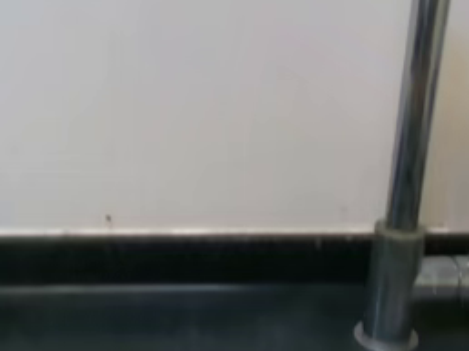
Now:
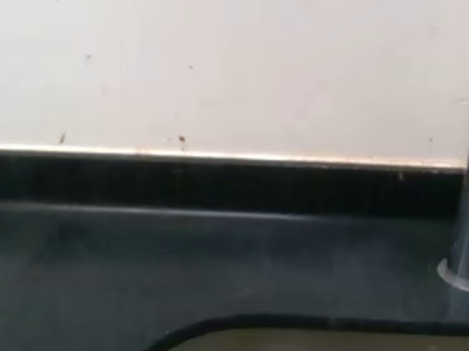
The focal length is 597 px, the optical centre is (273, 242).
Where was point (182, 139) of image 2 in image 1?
[109, 218]
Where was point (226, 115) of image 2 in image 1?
[150, 195]
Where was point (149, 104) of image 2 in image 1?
[75, 188]
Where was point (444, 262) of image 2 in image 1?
[360, 326]
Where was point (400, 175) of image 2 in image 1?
[318, 244]
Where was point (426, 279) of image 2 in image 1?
[344, 344]
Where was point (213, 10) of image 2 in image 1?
[133, 100]
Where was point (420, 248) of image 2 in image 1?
[339, 311]
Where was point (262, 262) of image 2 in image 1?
[191, 337]
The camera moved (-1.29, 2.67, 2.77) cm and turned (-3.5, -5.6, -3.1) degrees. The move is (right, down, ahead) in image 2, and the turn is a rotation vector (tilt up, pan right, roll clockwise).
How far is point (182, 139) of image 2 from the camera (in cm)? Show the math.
Same point in image 1: (109, 218)
Lens distortion: small
Corrected for the turn = (109, 218) rotated by (3.5, 5.6, 3.1) degrees = (172, 175)
Parallax in y = 175 − 139 = 36 px
Pixels from centre = 175 − 242 = -67 px
Depth = (focal length × move down − pixels from centre × move ahead) / parallax = (597 × 2.67 − (-67) × 2.77) / 36 = (1593.99 − (-185.59)) / 36 = 1779.58 / 36 = 49.4 cm
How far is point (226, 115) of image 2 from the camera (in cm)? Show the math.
Same point in image 1: (150, 195)
Lens distortion: small
Corrected for the turn = (150, 195) rotated by (3.5, 5.6, 3.1) degrees = (213, 154)
Parallax in y = 154 − 115 = 39 px
Pixels from centre = 154 − 242 = -88 px
Depth = (focal length × move down − pixels from centre × move ahead) / parallax = (597 × 2.67 − (-88) × 2.77) / 39 = (1593.99 − (-243.76)) / 39 = 1837.75 / 39 = 47.1 cm
